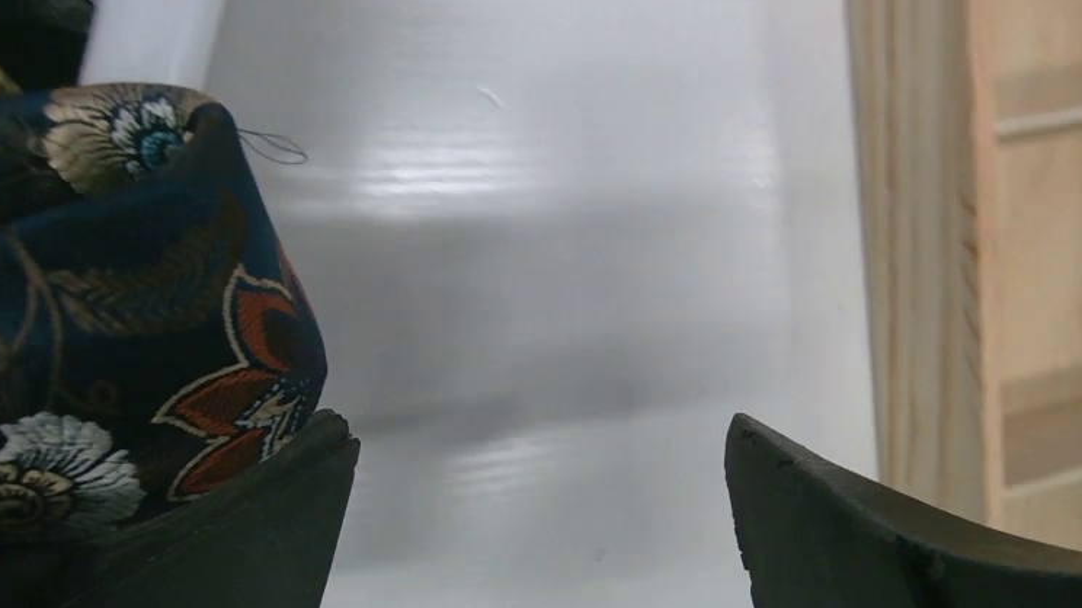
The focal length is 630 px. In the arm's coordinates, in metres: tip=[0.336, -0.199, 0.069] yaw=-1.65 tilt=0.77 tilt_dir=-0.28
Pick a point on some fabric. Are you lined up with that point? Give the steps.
Fabric: at (128, 367)
Spot straight below the gripper: (509, 379)
Gap right in the image ≈ -0.071 m
Gap up in the image ≈ 0.020 m
Image right, in the arm's axes = (cos(yaw), sin(yaw)) = (cos(-1.65), sin(-1.65)) = (-0.079, -0.997)
Image up, in the arm's axes = (-sin(yaw), cos(yaw)) = (0.997, -0.079)
Move = gap right · image right + gap up · image up = -0.071 · (-0.079, -0.997) + 0.020 · (0.997, -0.079) = (0.026, 0.069) m
Goal = tip + move = (0.336, -0.199) + (0.026, 0.069) = (0.362, -0.130) m
Distance to move = √(0.026² + 0.069²) = 0.074 m
Lined up (within 0.02 m)? 0.074 ≥ 0.02, so no
